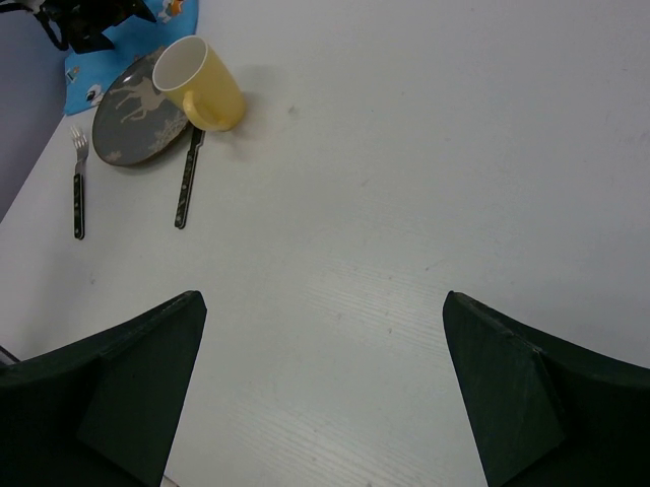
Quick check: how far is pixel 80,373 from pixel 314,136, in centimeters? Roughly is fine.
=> 44 centimeters
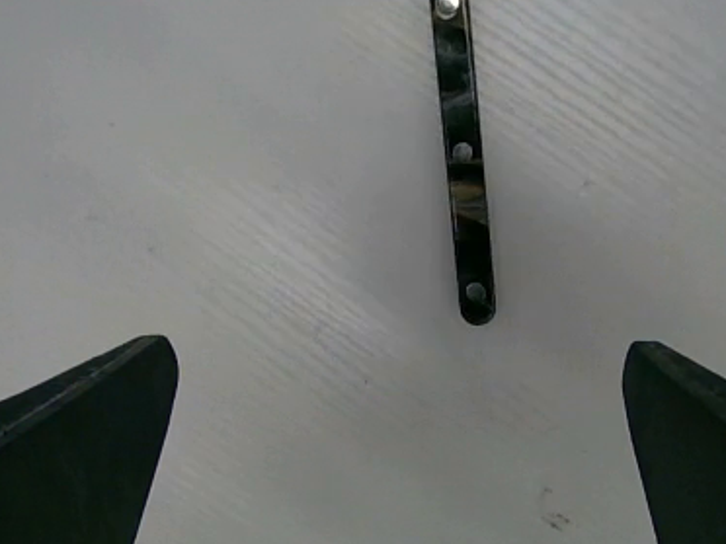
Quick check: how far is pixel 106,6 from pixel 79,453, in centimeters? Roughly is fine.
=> 19 centimeters
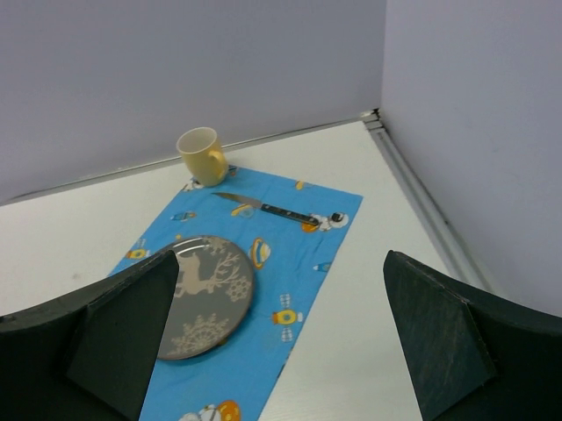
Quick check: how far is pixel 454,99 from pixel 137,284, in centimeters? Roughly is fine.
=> 52 centimeters
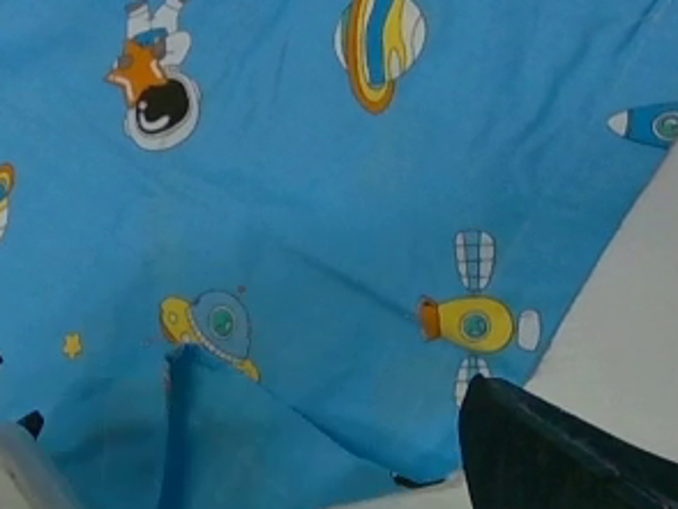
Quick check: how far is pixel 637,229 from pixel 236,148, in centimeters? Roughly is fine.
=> 16 centimeters
